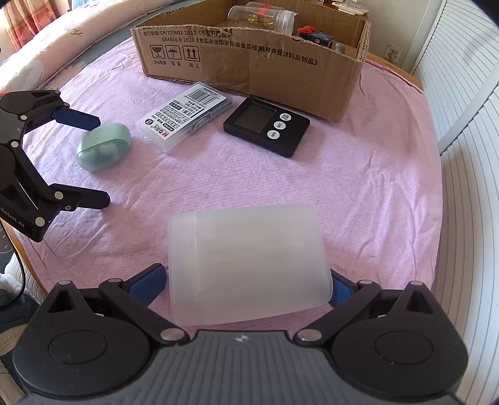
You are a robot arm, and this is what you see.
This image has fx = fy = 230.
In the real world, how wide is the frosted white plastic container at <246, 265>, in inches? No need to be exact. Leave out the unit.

2

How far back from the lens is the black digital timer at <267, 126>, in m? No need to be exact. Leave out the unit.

0.19

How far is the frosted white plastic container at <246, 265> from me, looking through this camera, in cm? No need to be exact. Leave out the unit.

11

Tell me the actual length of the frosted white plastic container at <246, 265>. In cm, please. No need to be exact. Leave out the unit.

8

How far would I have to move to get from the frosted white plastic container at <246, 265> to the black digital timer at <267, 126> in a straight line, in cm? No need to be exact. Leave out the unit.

13

